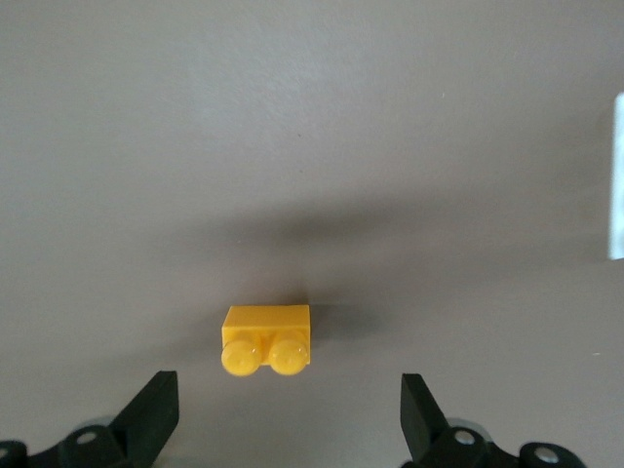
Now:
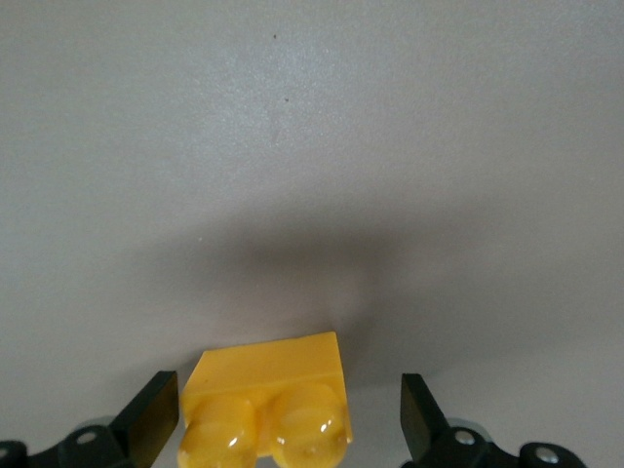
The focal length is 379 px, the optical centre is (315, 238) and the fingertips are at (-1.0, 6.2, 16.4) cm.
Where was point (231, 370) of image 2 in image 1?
[248, 318]
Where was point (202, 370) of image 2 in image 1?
[232, 316]
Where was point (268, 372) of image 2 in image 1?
[269, 321]
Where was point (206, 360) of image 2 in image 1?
[233, 310]
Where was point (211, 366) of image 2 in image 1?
[236, 314]
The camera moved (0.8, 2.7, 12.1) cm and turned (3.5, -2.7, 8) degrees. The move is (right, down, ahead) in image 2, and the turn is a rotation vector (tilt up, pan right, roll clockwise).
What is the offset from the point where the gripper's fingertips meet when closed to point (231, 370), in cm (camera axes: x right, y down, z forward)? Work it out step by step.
Match in image 1: (248, 318)
Lens distortion: small
Without the rotation = (248, 318) rotated by (-3.5, 2.7, -8) degrees = (279, 349)
Parallax in x = 279 - 231 = 48 px
Pixels from centre = 279 - 315 = -36 px
Depth = (focal length * move right - pixels from centre * move ahead) / parallax = (379 * 0.8 - (-36) * 12.1) / 48 = (303.2 - (-435.6)) / 48 = 738.8 / 48 = 15.4 cm
Right of the camera = (x - centre x) * depth / focal length = (231 - 315) * 15.4 / 379 = -3.4 cm
Down from the camera = (y - centre y) * depth / focal length = (370 - 238) * 15.4 / 379 = 5.4 cm
From the fingertips = (right, down, depth) - fingertips = (-3.4, 5.4, 15.4) - (-1.0, 6.2, 16.4) = (-2.4, -0.8, -1.0) cm
Would the fingertips close on that exact spot? maybe
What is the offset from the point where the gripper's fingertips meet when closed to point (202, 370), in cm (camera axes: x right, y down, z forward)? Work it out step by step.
Match in image 1: (232, 316)
Lens distortion: small
Without the rotation = (232, 316) rotated by (-3.5, 2.7, -8) degrees = (263, 349)
Parallax in x = 263 - 202 = 61 px
Pixels from centre = 263 - 315 = -52 px
Depth = (focal length * move right - pixels from centre * move ahead) / parallax = (379 * 0.8 - (-52) * 12.1) / 61 = (303.2 - (-629.2)) / 61 = 932.4 / 61 = 15.3 cm
Right of the camera = (x - centre x) * depth / focal length = (202 - 315) * 15.3 / 379 = -4.6 cm
Down from the camera = (y - centre y) * depth / focal length = (370 - 238) * 15.3 / 379 = 5.3 cm
From the fingertips = (right, down, depth) - fingertips = (-4.6, 5.3, 15.3) - (-1.0, 6.2, 16.4) = (-3.6, -0.9, -1.1) cm
Would the fingertips close on that exact spot? maybe
